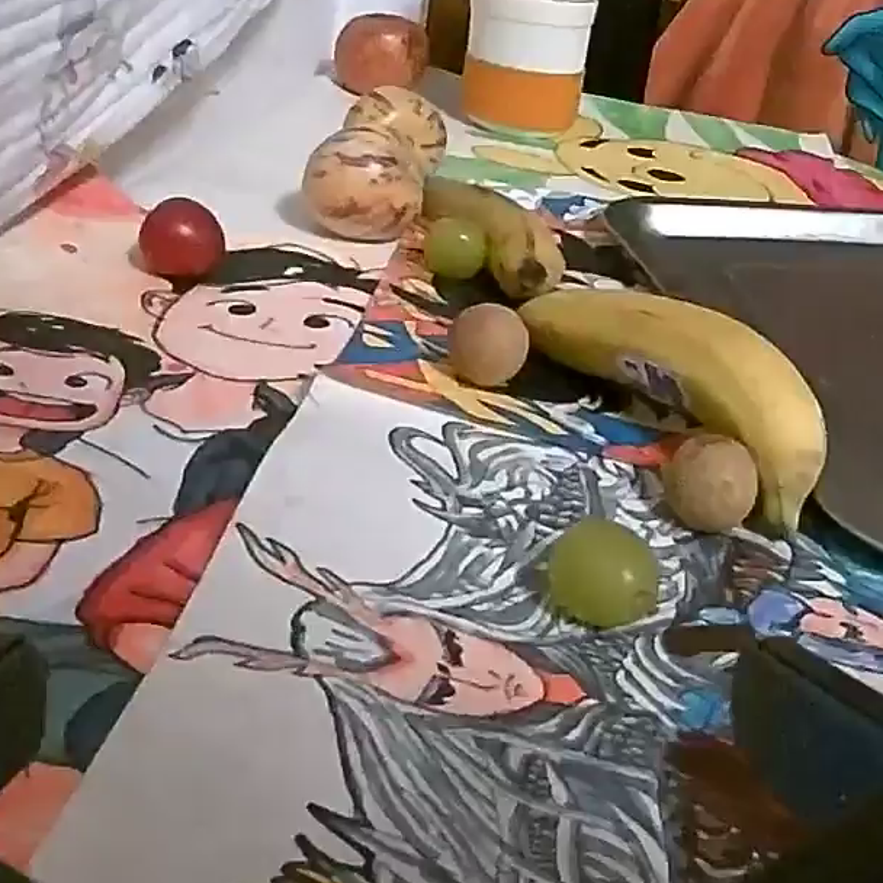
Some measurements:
Determine whether the green grape seen at x=599, y=567 or the red fruit seen at x=179, y=238 is closer to the camera.
The green grape.
gripper aperture needed for the green grape seen at x=599, y=567 (cm)?
2.7 centimeters.
Give me the range from the camera to the yellow banana seen at x=687, y=356. Answer in cm.
31.5 centimeters.
